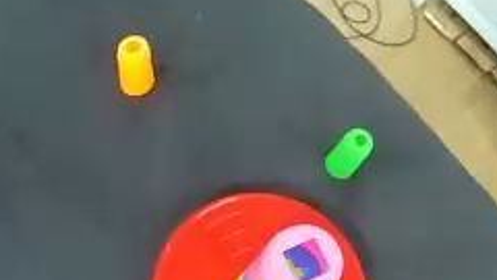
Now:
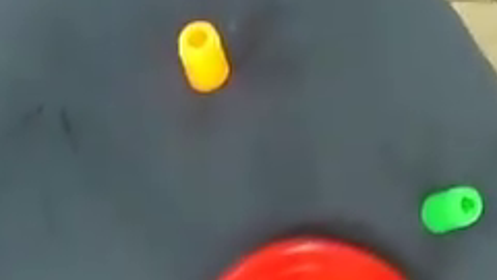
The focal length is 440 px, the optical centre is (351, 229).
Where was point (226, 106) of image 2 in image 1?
[156, 105]
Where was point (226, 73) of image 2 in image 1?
[153, 81]
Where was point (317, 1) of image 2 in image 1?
[217, 21]
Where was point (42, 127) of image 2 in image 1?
out of view
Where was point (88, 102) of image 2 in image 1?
[37, 116]
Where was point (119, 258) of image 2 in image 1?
[76, 238]
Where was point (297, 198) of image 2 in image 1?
[223, 167]
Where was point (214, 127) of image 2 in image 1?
[147, 122]
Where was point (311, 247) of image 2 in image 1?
[242, 197]
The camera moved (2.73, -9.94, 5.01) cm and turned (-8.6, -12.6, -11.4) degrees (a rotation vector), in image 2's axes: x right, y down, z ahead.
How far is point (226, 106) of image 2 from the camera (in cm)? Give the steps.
Same point in image 1: (156, 105)
Lens distortion: too large to triangulate
Estimated depth: about 31.5 cm
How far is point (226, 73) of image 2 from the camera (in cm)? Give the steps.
Same point in image 1: (153, 81)
Lens distortion: too large to triangulate
Estimated depth: about 31.0 cm
